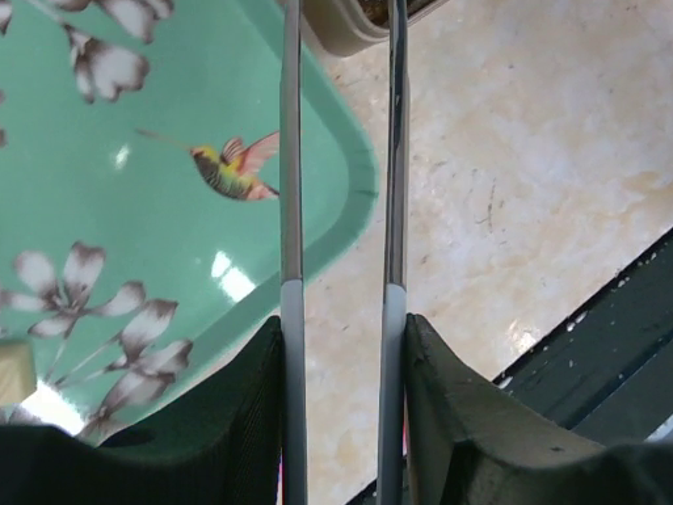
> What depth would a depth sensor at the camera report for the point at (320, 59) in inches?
The point at (320, 59) sits 11 in from the camera.
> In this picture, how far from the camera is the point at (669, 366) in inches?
The distance between the camera and the point at (669, 366) comes out to 15 in.
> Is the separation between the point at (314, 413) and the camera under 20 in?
Yes.
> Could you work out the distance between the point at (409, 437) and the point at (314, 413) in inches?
In the real scene, the point at (409, 437) and the point at (314, 413) are separated by 9 in, point to point.
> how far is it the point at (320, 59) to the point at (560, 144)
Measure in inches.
A string stretched from the point at (320, 59) to the point at (560, 144) would measure 6 in.
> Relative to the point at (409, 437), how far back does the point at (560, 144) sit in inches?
The point at (560, 144) is more remote from the camera than the point at (409, 437) by 9 in.
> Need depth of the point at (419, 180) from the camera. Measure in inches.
Seen from the camera, the point at (419, 180) lies at a depth of 13 in.
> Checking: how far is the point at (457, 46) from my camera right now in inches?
Relative to the camera, the point at (457, 46) sits at a depth of 12 in.
